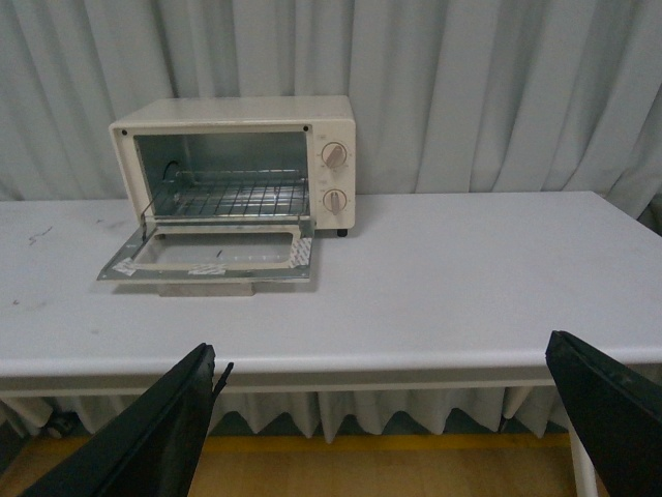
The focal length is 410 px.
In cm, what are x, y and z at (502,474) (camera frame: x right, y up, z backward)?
(43.3, -56.1, -103.6)

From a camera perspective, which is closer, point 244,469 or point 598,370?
point 598,370

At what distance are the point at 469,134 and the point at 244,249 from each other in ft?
1.484

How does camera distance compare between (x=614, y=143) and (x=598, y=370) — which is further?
(x=614, y=143)

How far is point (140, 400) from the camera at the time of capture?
7.7 cm

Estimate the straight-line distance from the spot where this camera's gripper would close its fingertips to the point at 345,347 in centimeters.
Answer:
38.9

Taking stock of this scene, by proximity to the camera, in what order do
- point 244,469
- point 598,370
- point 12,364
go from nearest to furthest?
1. point 598,370
2. point 12,364
3. point 244,469

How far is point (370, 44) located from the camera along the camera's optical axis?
2.227 feet

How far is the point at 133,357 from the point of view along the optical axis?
18.65 inches

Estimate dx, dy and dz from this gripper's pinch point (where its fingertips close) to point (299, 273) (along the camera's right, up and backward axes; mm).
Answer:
(-51, -5, -452)

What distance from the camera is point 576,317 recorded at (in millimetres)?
518

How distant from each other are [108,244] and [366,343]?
481 millimetres

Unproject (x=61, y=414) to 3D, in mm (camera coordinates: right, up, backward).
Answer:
(-694, -414, -1047)

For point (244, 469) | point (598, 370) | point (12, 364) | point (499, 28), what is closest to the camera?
point (598, 370)

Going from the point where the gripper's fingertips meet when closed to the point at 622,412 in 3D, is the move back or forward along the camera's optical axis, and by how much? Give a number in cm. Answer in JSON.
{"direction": "back", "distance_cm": 2.3}

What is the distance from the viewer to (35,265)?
63.6 cm

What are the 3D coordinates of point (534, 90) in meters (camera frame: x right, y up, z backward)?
(0.361, 0.290, -0.727)

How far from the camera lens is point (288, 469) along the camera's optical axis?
105.7 centimetres

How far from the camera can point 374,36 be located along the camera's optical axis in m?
0.674

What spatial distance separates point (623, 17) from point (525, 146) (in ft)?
0.793

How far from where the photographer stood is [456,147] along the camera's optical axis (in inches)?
29.89

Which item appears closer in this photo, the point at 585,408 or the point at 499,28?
the point at 585,408

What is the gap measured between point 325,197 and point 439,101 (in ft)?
0.906

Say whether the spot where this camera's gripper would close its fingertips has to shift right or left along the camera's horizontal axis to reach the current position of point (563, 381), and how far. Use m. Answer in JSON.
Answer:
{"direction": "right", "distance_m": 0.046}

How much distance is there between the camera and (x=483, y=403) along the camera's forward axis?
1019 millimetres

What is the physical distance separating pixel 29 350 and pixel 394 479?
0.882m

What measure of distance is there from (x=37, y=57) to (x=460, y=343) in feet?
2.654
